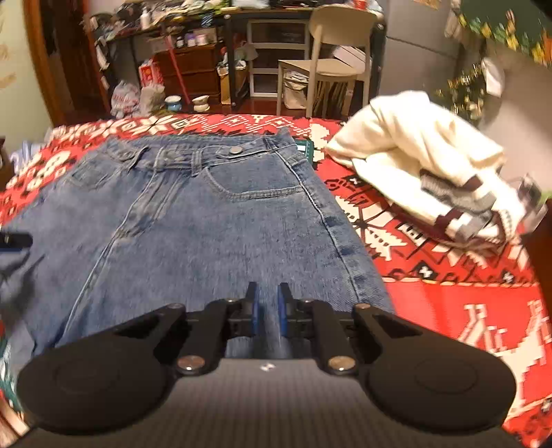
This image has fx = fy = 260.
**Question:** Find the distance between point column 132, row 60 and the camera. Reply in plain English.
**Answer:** The z-distance from the camera to point column 132, row 60 is 184.5 cm.

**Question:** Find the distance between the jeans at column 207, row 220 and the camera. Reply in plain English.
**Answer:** The z-distance from the camera to the jeans at column 207, row 220 is 24.4 cm.

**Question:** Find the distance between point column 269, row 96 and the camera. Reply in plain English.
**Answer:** The z-distance from the camera to point column 269, row 96 is 181.6 cm.

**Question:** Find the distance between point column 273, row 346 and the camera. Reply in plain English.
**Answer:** The z-distance from the camera to point column 273, row 346 is 16.2 cm.

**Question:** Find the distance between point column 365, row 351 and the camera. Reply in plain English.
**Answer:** The z-distance from the camera to point column 365, row 351 is 6.9 cm.

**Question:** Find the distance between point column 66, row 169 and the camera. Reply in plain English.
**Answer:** The z-distance from the camera to point column 66, row 169 is 35.5 cm.

